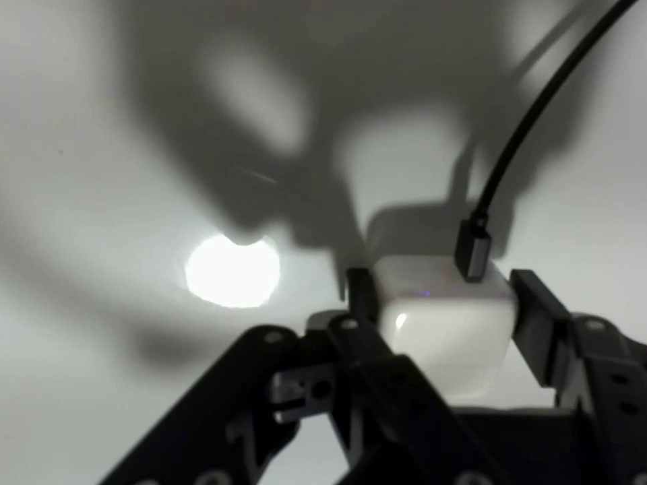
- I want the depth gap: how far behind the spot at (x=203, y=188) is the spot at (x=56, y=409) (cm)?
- 3.1 cm, approximately.
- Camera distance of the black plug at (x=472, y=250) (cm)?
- The camera is 14.6 cm from the black plug at (x=472, y=250).
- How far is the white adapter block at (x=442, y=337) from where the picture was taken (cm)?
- Estimated at 14.6 cm.
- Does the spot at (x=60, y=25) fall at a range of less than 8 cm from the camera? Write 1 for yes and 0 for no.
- 0
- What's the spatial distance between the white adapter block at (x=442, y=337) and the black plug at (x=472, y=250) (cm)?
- It comes to 2.7 cm.
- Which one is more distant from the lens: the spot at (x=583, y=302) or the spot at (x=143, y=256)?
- The spot at (x=583, y=302) sits farther back.
